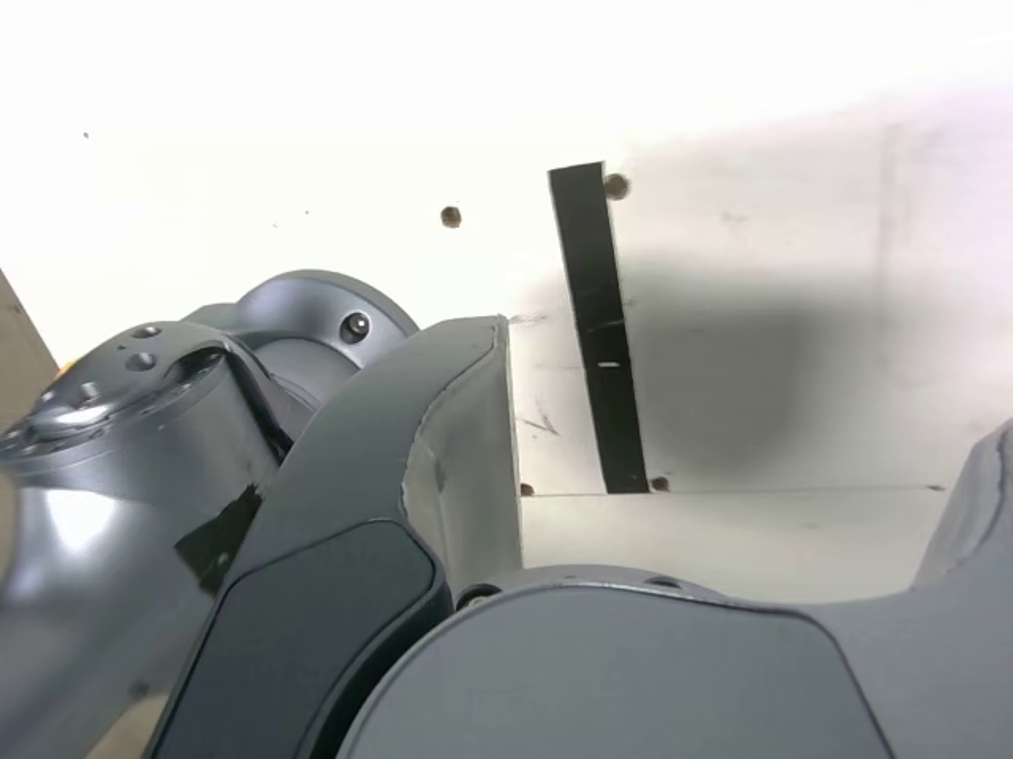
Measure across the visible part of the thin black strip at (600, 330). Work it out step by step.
Actual span: about 1.9 cm
Edge pixels: (576, 334), (623, 327)
Span in the image = sqrt((623 - 576)^2 + (334 - 327)^2) = 48 px
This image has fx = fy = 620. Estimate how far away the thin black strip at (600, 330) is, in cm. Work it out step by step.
Distance from the camera = focal length * actual span / span in the image = 620 * 1.9 / 48 = 24.5 cm
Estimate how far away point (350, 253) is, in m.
0.26
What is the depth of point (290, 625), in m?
0.06
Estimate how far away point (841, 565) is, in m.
0.28
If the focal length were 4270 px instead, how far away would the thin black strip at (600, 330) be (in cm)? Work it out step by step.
Distance from the camera = focal length * actual span / span in the image = 4270 * 1.9 / 48 = 169.0 cm
